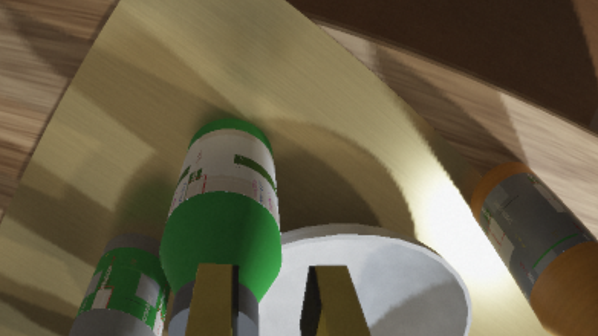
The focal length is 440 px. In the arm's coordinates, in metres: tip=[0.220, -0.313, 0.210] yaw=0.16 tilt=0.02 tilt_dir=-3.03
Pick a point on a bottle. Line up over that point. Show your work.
Bottle: pixel (224, 222)
Where the gripper would land: (261, 112)
Error right in the image: about -0.015 m
Error up in the image: about -0.007 m
Image right, in the arm's axes = (cos(yaw), sin(yaw)) = (cos(0.16), sin(0.16)) = (0.987, 0.159)
Image up, in the arm's axes = (-sin(yaw), cos(yaw)) = (-0.159, 0.987)
Move = error right * image right + error up * image up = -0.015 * (0.987, 0.159) + (-0.007) * (-0.159, 0.987) = (-0.014, -0.009) m
New position = tip + move = (0.220, -0.313) + (-0.014, -0.009) = (0.206, -0.322) m
Length of the move = sqrt((-0.014)^2 + (-0.009)^2) = 0.017 m
Lined up before the move (within 0.02 m)? 0.017 < 0.02, so yes
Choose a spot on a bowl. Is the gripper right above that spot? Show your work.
Bowl: pixel (393, 304)
Where the gripper would land: (261, 112)
Error right in the image: about 0.103 m
Error up in the image: about -0.139 m
Image right, in the arm's axes = (cos(yaw), sin(yaw)) = (cos(0.16), sin(0.16)) = (0.987, 0.159)
Image up, in the arm's axes = (-sin(yaw), cos(yaw)) = (-0.159, 0.987)
Move = error right * image right + error up * image up = 0.103 * (0.987, 0.159) + (-0.139) * (-0.159, 0.987) = (0.124, -0.121) m
New position = tip + move = (0.220, -0.313) + (0.124, -0.121) = (0.344, -0.434) m
Length of the move = sqrt(0.124^2 + (-0.121)^2) = 0.173 m
Lined up (within 0.02 m)? 0.173 >= 0.02, so no
